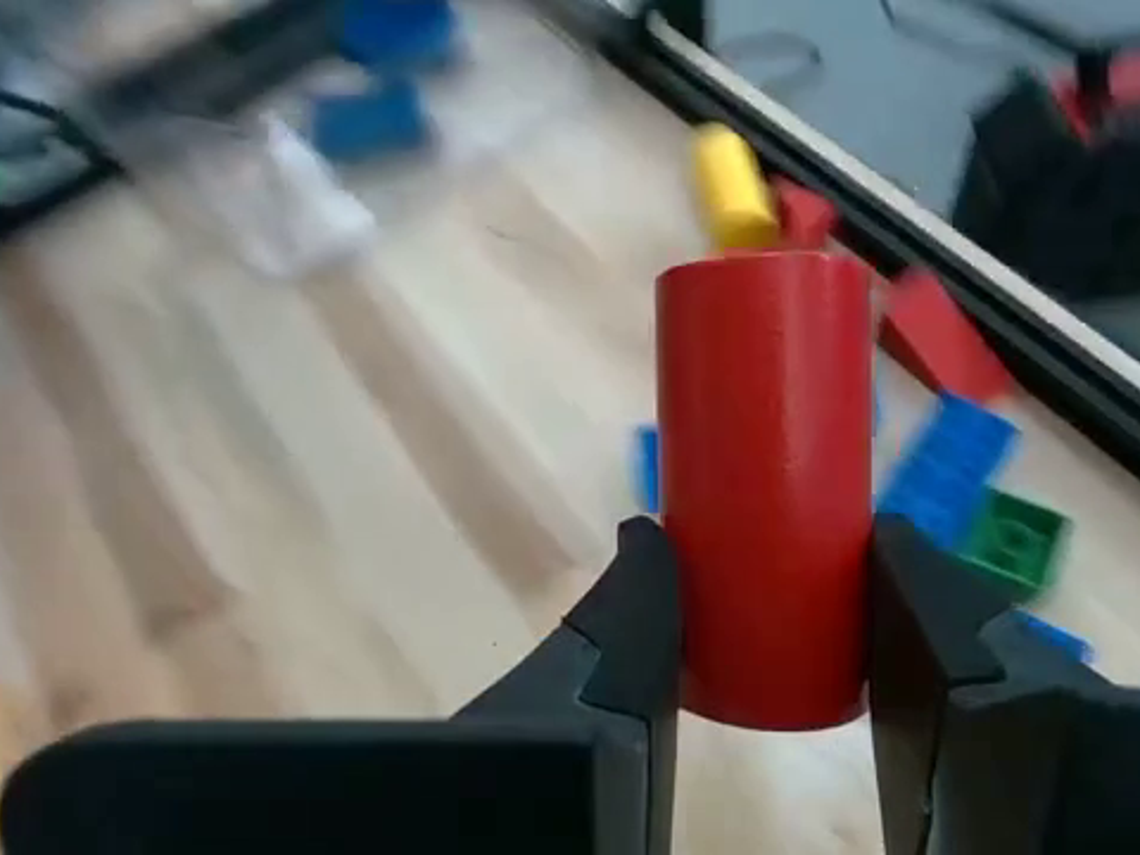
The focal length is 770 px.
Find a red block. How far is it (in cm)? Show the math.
Position in the image: (929, 340)
Edges: (908, 369), (969, 321)
Size in pixels = √((969 − 908)² + (369 − 321)²) = 78 px
True size ≈ 3.4 cm
Distance = focal length × true size / size in pixels = 770 × 3.4 / 78 = 33.6 cm
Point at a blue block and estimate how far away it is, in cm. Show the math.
Position in the image: (397, 43)
Edges: (340, 35), (454, 35)
Size in pixels = 454 − 340 = 114 px
True size ≈ 6.8 cm
Distance = focal length × true size / size in pixels = 770 × 6.8 / 114 = 45.9 cm
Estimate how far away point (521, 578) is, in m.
0.314
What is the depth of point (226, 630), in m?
0.315
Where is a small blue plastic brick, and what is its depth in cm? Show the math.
Position in the image: (941, 476)
Edges: (909, 451), (983, 488)
Size in pixels = √((983 − 909)² + (488 − 451)²) = 83 px
True size ≈ 3.1 cm
Distance = focal length × true size / size in pixels = 770 × 3.1 / 83 = 28.8 cm
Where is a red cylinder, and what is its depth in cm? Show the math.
Position in the image: (768, 393)
Edges: (762, 255), (773, 727)
Size in pixels = √((773 − 762)² + (727 − 255)²) = 472 px
True size ≈ 5.7 cm
Distance = focal length × true size / size in pixels = 770 × 5.7 / 472 = 9.3 cm
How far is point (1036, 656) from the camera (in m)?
0.070
